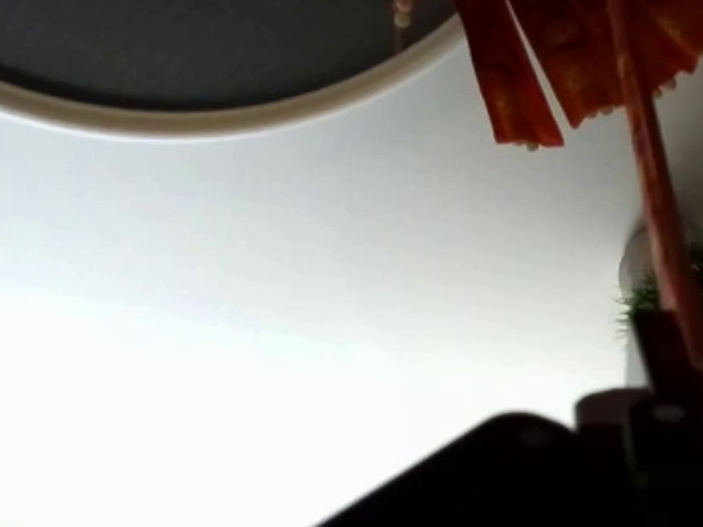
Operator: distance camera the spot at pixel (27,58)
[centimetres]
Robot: Approximately 52.2 cm.
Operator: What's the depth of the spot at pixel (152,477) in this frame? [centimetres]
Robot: Looks like 79.6 cm.
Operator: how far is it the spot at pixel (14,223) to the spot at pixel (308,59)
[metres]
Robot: My estimate is 0.202 m.
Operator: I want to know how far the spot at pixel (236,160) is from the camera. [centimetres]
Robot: Depth: 60.3 cm.
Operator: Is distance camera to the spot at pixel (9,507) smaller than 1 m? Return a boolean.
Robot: True
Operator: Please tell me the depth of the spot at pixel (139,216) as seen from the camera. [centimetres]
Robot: It's roughly 61.6 cm from the lens.
